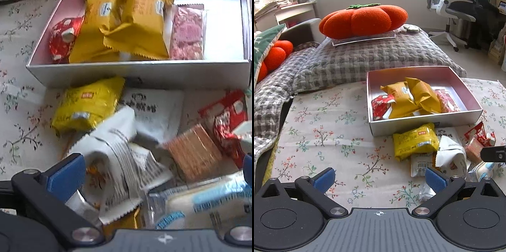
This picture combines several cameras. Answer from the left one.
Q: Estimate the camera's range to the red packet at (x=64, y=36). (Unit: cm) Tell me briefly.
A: Looks like 29.9 cm.
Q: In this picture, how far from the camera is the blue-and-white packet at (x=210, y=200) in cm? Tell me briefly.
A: About 19.5 cm.
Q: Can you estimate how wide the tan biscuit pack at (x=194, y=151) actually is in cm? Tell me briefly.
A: Close to 3.7 cm.
